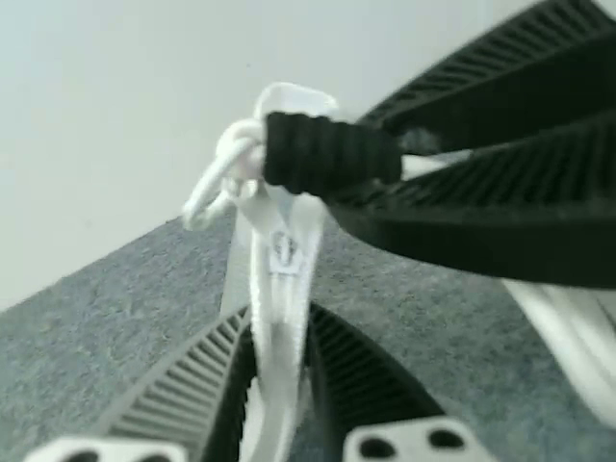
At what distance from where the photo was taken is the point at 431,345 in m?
0.263

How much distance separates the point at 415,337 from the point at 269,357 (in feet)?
0.578

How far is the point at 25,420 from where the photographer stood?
0.298 meters

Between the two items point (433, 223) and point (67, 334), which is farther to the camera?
point (67, 334)

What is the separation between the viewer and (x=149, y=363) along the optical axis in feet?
1.011

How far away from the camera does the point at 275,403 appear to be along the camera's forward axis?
0.378 ft

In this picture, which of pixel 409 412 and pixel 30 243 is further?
pixel 30 243

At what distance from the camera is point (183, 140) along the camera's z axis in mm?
470

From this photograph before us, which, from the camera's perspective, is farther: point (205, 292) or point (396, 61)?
point (396, 61)

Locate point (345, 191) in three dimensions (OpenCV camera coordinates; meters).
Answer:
(0.009, -0.010, 0.101)

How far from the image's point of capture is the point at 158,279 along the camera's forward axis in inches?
14.63

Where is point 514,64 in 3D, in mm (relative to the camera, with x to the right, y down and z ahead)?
(44, -36, 93)

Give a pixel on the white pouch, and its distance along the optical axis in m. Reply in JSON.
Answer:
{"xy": [280, 252], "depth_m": 0.125}

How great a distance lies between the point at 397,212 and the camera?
87 millimetres

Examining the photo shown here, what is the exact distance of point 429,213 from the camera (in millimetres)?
83

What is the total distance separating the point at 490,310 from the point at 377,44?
0.375 metres

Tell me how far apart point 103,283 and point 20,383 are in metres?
0.097

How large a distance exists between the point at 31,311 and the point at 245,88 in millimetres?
301
